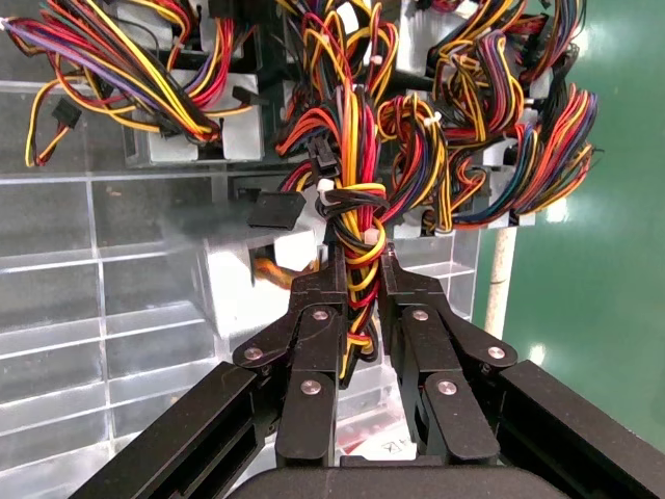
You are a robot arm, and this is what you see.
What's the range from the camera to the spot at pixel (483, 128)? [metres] 0.377
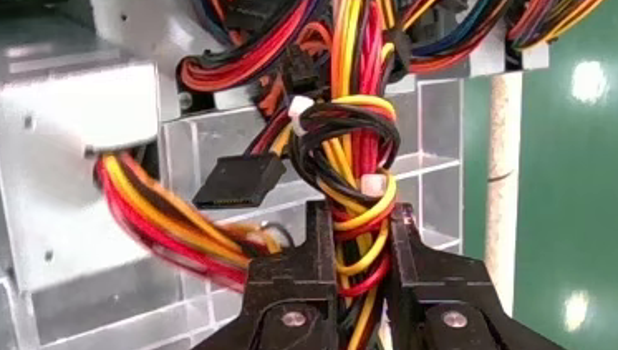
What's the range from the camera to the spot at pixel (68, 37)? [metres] 0.321
